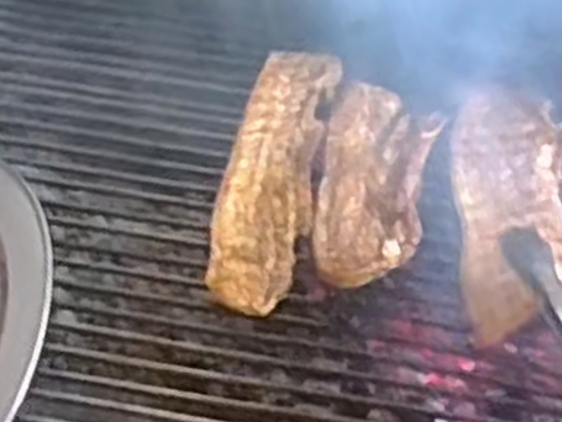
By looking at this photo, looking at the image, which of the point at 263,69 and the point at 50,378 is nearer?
the point at 50,378

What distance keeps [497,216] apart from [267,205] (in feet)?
0.581

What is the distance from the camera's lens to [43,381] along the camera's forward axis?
2.254 feet

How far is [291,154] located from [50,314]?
232mm

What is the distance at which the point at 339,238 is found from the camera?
757 mm

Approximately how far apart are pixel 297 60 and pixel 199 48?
0.355ft

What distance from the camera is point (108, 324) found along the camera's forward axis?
724mm

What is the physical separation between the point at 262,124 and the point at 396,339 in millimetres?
246

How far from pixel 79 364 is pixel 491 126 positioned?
14.64 inches

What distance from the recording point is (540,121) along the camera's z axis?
81.1 centimetres

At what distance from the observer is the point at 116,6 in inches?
39.39

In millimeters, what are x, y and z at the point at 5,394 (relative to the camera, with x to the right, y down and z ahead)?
(-181, 122, 684)

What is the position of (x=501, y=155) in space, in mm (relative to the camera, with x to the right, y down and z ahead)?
(175, -44, 792)

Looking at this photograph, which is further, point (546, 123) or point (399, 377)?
point (546, 123)

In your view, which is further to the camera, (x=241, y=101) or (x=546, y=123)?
(x=241, y=101)

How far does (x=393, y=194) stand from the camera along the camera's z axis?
2.545 ft

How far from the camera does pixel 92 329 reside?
720mm

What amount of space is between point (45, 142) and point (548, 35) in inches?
17.40

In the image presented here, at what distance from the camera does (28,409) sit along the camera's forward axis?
67.4 centimetres

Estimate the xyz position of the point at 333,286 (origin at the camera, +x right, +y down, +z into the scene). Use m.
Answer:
(0.038, 0.055, 0.728)

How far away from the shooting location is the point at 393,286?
726 mm

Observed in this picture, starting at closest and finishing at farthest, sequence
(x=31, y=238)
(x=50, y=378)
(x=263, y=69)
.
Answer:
(x=50, y=378) < (x=31, y=238) < (x=263, y=69)

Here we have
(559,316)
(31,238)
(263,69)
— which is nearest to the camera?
(559,316)
